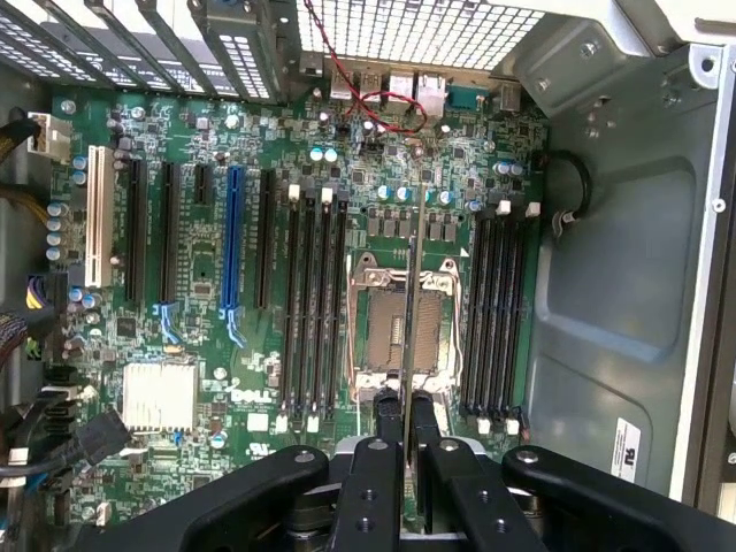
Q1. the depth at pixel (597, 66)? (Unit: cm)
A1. 19 cm

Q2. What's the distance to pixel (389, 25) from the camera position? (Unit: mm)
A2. 217 mm

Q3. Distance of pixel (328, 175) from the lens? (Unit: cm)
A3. 30 cm

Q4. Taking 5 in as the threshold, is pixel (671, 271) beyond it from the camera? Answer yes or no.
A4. Yes

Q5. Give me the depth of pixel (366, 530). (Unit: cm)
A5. 8 cm

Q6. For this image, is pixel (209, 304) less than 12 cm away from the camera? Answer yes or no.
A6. No

